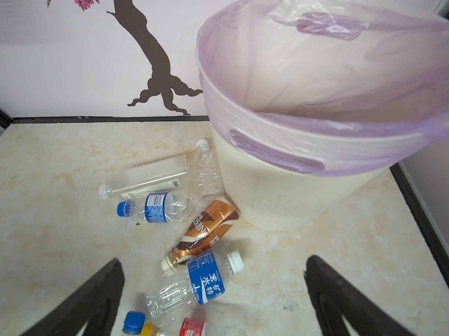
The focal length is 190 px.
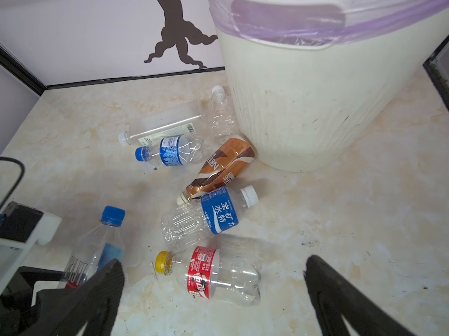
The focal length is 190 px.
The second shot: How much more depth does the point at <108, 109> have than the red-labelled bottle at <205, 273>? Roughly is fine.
27 cm
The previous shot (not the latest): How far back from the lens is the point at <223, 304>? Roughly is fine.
34 cm
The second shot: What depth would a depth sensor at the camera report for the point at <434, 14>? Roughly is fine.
13 cm
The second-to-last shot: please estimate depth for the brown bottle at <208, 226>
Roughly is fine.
35 cm
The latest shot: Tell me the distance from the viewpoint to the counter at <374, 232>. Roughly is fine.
31 cm
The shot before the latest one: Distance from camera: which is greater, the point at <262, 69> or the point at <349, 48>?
The point at <262, 69>
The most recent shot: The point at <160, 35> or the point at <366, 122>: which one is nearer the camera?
The point at <366, 122>
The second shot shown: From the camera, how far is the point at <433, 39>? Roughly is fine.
15 cm
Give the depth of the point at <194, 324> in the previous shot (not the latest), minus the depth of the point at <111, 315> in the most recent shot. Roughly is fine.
20 cm
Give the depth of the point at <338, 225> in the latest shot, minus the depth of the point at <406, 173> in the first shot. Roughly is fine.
-15 cm
